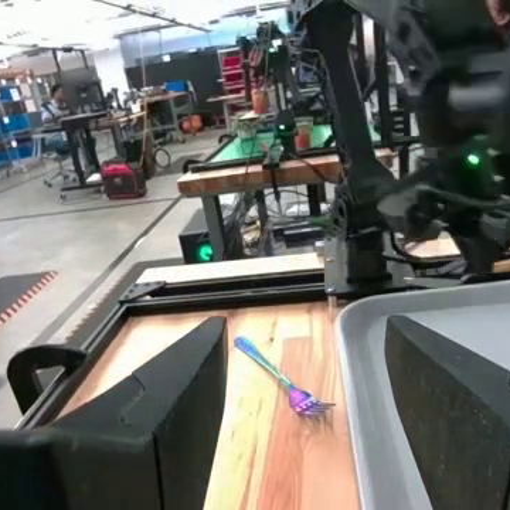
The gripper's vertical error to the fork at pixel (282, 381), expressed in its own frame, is 0.25 m down.
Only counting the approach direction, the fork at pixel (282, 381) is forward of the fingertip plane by 0.34 m.
